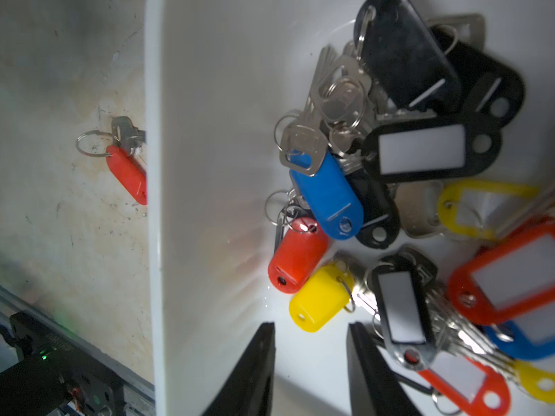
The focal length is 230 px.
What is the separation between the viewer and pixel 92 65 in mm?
171

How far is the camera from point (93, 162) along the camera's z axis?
19.8 centimetres

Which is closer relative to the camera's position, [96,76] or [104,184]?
[96,76]

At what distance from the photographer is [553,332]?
7.5 cm

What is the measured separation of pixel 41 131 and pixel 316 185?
251mm

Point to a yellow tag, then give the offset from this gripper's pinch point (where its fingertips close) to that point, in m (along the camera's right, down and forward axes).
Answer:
(317,297), offset (0.010, -0.006, 0.024)

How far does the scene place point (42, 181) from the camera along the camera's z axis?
23.9 cm

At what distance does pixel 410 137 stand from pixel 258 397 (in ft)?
0.318

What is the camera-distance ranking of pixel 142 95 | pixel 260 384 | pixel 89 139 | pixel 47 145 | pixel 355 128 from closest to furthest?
pixel 260 384 → pixel 355 128 → pixel 142 95 → pixel 89 139 → pixel 47 145

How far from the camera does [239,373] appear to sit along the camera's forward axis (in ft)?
0.227

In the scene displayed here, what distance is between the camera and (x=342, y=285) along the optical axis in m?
0.115

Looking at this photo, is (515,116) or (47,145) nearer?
(515,116)

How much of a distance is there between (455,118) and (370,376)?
8.4cm

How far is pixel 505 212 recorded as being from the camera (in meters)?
0.082

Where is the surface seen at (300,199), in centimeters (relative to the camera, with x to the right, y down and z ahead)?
(1.3, -0.4, 11.7)

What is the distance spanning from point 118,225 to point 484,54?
0.807 ft

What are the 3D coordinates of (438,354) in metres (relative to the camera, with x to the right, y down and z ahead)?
(0.075, 0.064, 0.102)

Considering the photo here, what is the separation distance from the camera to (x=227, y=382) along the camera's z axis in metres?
0.066
